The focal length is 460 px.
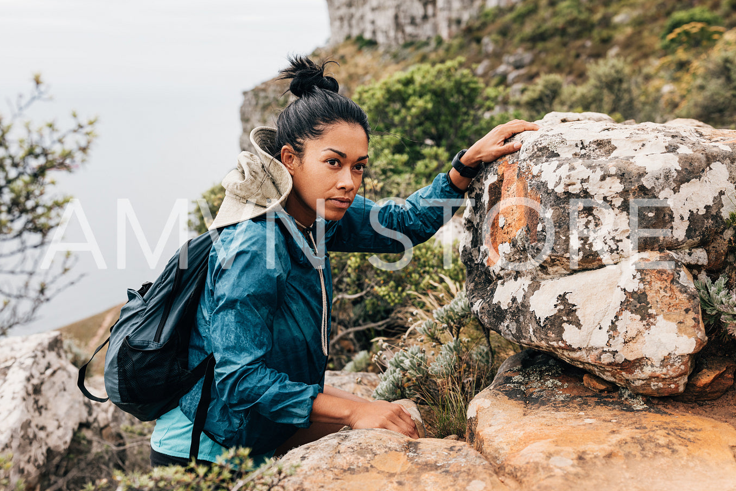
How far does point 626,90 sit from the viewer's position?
1272 cm

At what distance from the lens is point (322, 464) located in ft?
6.18

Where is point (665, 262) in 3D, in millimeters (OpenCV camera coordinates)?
(1315, 75, 2020)

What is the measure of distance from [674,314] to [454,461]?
3.69 ft

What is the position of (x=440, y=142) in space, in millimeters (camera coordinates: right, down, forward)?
(1353, -1936, 8556)

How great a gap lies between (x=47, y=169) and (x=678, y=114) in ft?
43.0

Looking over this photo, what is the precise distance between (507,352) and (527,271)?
140 cm

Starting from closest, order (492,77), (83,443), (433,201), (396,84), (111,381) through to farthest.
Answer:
(111,381) < (433,201) < (83,443) < (396,84) < (492,77)

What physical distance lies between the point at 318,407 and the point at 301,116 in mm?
1353

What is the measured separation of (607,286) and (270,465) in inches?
63.2

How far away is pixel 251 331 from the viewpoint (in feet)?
6.00

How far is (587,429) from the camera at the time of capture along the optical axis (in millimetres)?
1957

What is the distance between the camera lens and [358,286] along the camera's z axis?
5.95 meters

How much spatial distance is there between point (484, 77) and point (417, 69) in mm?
19552

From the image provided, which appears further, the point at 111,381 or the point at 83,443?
the point at 83,443

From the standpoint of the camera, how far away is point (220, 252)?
1.95 m

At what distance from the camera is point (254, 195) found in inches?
83.5

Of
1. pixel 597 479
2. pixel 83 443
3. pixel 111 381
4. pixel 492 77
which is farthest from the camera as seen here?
pixel 492 77

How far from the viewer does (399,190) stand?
21.1ft

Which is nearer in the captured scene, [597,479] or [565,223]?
[597,479]

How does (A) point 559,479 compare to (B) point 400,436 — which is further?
(B) point 400,436

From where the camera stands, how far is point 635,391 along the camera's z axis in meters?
2.11

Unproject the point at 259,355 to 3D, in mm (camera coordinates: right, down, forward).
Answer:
(-430, 434, 1811)
